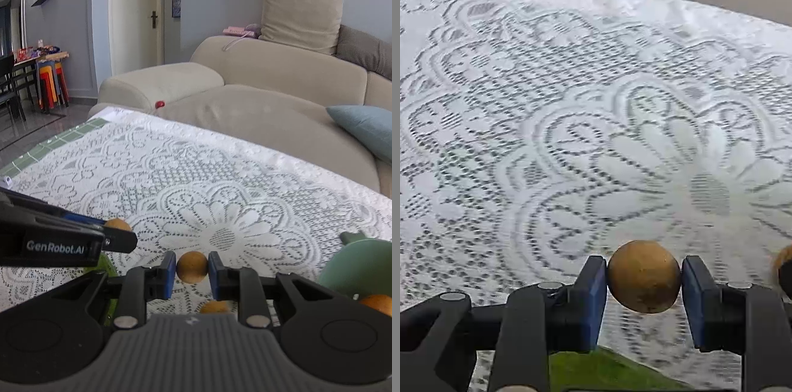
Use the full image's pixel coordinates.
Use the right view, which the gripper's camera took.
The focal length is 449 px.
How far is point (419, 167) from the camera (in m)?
0.250
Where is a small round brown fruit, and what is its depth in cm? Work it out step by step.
Pixel: (646, 285)
Opposite edges: (644, 240), (644, 314)
Apparent span = 314 - 240 = 74 px
Actual span ~ 2.4 cm
Distance = focal length * actual span / apparent span = 449 * 2.4 / 74 = 14.6 cm
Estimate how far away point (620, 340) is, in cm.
21.1
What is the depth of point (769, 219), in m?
0.290
